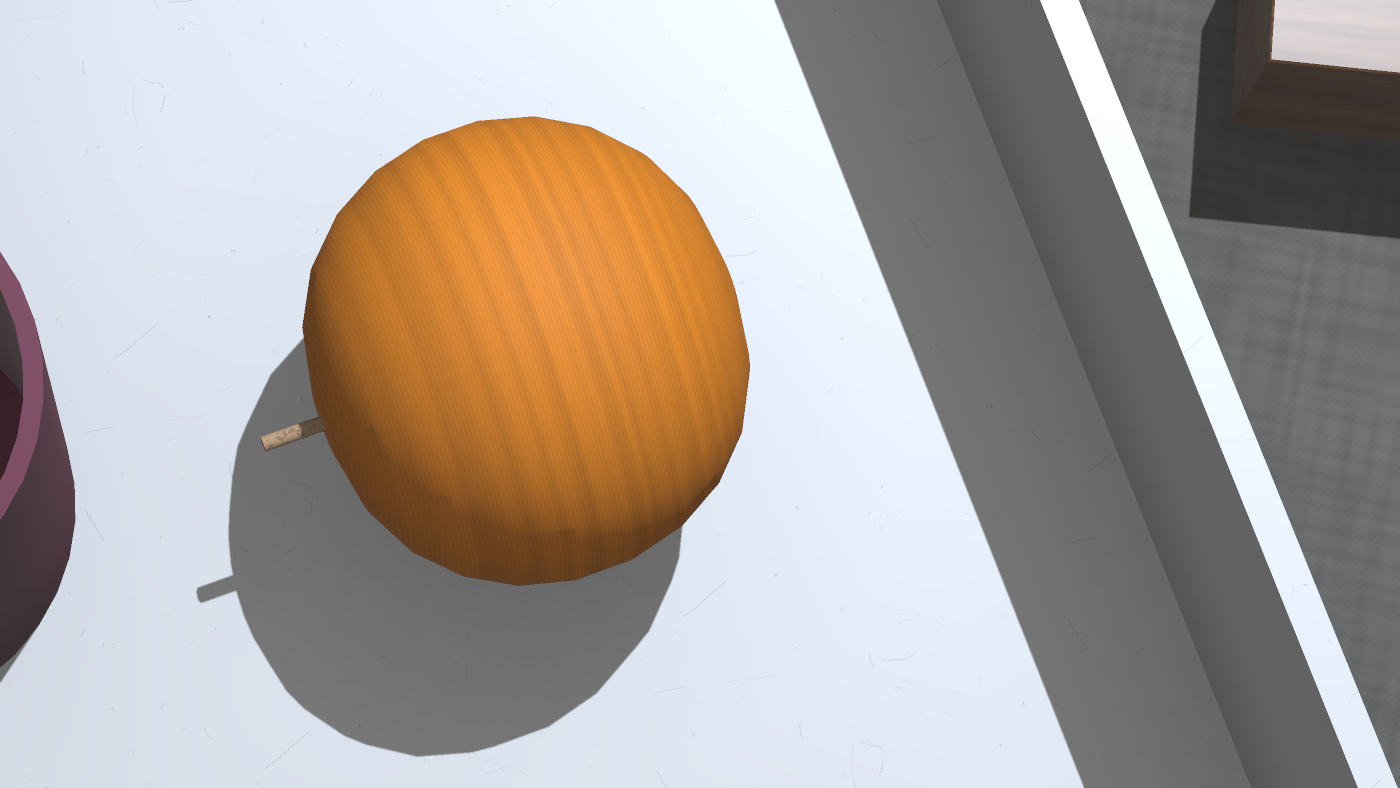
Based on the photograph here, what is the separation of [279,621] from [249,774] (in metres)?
0.026

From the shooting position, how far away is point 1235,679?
0.850 m

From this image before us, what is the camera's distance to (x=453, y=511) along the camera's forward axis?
2.657 feet

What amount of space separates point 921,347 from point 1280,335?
0.062 meters

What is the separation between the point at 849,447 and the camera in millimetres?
874

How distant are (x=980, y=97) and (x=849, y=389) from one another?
5.5 cm

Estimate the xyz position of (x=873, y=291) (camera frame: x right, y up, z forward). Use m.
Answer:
(0.029, 0.017, 0.880)

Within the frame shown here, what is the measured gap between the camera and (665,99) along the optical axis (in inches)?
34.84

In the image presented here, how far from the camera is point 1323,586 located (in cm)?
87.7

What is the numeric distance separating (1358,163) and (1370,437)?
48 mm

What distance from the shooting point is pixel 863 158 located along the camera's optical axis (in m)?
0.885

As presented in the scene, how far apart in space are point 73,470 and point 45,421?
0.280 ft

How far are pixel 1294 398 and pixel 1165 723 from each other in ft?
0.201

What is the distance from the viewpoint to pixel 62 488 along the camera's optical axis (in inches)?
32.58

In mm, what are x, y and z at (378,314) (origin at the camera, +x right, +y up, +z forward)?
(-50, 12, 806)

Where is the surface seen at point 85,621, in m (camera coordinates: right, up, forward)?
(-0.102, -0.038, 0.859)

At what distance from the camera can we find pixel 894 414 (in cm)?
87.6

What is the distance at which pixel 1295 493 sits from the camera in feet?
2.889
